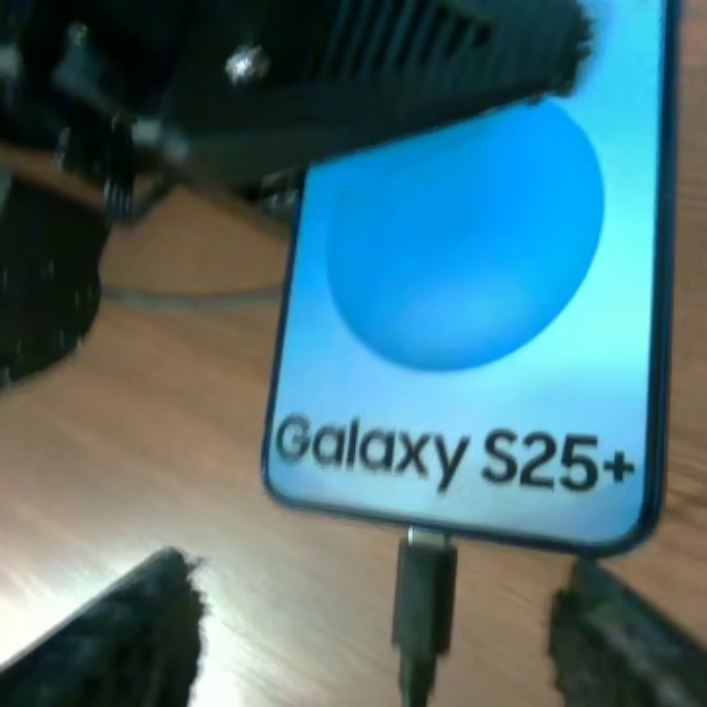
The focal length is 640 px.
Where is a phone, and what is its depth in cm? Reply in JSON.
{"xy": [468, 423], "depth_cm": 11.0}
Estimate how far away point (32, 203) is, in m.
0.183
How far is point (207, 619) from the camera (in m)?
0.424
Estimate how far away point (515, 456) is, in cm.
10.5
